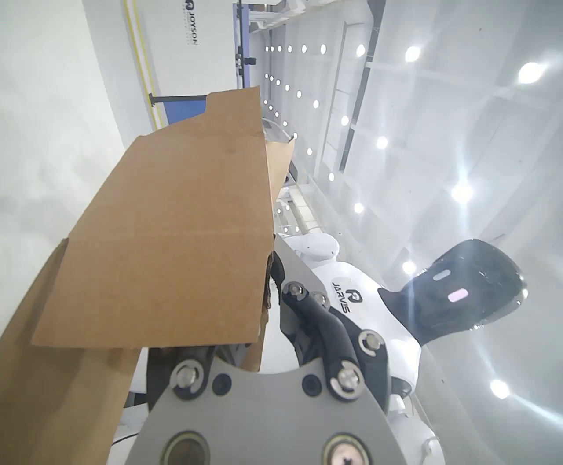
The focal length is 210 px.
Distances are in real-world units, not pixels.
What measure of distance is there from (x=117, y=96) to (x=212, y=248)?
251.1cm

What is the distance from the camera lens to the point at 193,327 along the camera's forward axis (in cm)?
6.1

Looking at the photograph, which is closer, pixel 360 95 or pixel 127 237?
pixel 127 237

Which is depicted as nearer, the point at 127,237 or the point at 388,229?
the point at 127,237

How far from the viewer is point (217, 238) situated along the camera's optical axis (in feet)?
0.241

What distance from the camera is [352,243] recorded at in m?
5.644

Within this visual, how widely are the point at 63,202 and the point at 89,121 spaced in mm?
209

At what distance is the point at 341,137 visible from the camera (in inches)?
225.86

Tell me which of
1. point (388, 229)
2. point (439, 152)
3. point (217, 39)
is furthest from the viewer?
point (388, 229)

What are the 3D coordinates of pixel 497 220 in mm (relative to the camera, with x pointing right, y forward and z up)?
(4015, 3425, 279)

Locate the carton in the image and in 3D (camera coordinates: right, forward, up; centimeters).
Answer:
(166, 246), at (-3.4, 7.1, -0.3)

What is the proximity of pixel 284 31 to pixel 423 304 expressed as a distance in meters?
8.470

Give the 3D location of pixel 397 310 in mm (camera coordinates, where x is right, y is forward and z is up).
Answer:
(276, 441, -157)

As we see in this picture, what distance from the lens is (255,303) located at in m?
0.066

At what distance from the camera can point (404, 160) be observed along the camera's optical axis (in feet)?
14.501

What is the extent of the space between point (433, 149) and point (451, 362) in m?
4.038

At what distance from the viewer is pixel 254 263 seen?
71 mm

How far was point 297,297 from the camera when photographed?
0.085 metres
